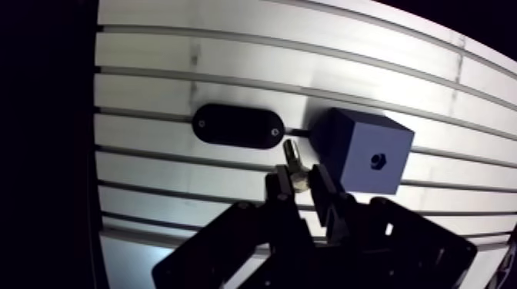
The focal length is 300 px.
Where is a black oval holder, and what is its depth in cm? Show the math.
Pixel: (238, 126)
Opposite edges: (191, 121), (285, 131)
Apparent size = sqrt((285 - 191)**2 + (131 - 121)**2) = 95 px
Actual size ~ 10.6 cm
Distance from the camera = focal length * actual size / apparent size = 300 * 10.6 / 95 = 33.5 cm
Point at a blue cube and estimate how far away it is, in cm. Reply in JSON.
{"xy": [365, 150], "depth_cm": 27.8}
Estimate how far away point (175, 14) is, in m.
0.293
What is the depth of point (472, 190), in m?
0.388
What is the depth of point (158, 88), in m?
0.321
